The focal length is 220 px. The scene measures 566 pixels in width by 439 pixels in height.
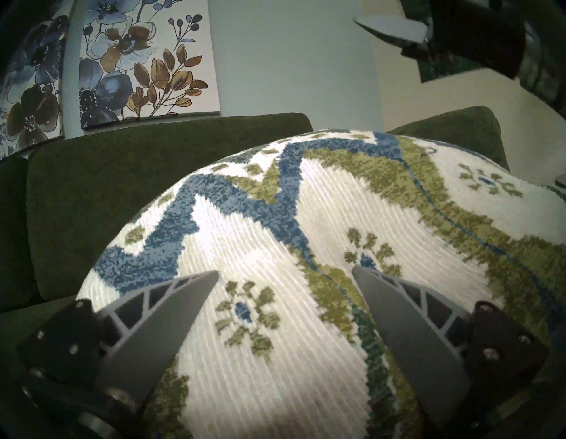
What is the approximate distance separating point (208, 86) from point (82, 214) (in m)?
0.786

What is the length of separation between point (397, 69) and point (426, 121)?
1275mm

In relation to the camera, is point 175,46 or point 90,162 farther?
point 175,46

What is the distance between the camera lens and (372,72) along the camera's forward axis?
143.5 centimetres

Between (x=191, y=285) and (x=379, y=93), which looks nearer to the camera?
(x=191, y=285)

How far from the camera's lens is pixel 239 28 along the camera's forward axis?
97.3cm

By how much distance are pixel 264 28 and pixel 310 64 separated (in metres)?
0.334

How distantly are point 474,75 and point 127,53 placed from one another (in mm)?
1738

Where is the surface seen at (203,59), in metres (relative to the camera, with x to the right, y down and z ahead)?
(-0.366, -0.740, 0.902)

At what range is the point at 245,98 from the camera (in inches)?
41.39

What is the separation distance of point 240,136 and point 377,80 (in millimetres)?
1373

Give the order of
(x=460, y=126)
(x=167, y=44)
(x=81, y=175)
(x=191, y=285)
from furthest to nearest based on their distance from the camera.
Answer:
(x=167, y=44) > (x=81, y=175) > (x=460, y=126) > (x=191, y=285)

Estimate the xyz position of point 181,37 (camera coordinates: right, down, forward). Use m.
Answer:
(-0.461, -0.830, 0.834)

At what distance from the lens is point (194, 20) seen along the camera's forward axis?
84.1 centimetres

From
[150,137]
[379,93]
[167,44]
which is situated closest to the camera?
[150,137]

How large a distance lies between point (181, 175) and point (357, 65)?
1.468 m

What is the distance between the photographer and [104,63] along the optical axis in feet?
2.320

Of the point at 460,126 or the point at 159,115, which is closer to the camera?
the point at 460,126

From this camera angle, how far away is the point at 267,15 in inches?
40.38

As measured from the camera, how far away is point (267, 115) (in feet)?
2.586

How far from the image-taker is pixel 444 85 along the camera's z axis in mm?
1088

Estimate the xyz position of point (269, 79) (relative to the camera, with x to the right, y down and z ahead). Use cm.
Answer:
(-6.6, -74.6, 109.3)

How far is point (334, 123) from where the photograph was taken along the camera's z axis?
1.332m
